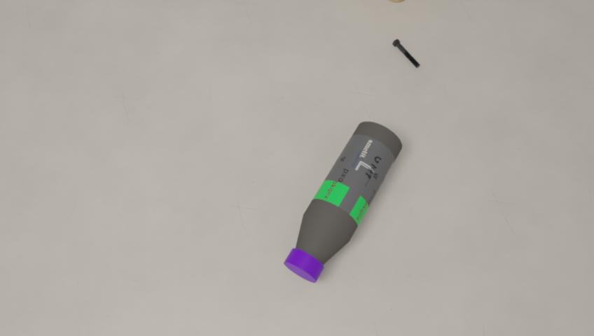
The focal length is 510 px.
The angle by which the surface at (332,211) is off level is 0 degrees.
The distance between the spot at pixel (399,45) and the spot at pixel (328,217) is 21 centimetres.
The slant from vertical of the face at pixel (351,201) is 67 degrees.
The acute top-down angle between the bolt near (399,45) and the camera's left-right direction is 55 degrees.
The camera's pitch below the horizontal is 66 degrees.
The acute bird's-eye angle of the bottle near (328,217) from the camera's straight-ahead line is 30 degrees.
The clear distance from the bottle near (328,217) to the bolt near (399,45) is 10 centimetres.
